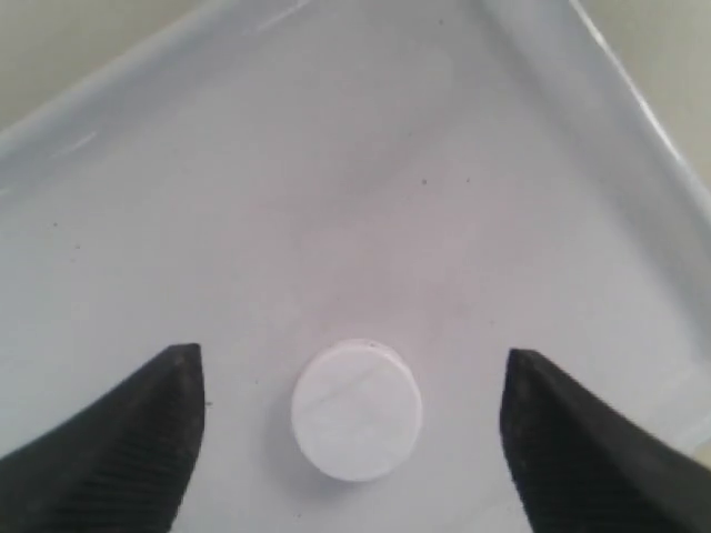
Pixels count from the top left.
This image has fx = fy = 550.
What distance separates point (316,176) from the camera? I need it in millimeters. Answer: 174
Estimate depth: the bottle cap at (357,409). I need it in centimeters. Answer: 16.1
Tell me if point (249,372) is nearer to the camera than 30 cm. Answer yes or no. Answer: yes
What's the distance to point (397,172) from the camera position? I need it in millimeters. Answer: 173
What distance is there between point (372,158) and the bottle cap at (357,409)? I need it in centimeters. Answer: 7.7
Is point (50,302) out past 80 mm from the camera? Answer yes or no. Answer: yes
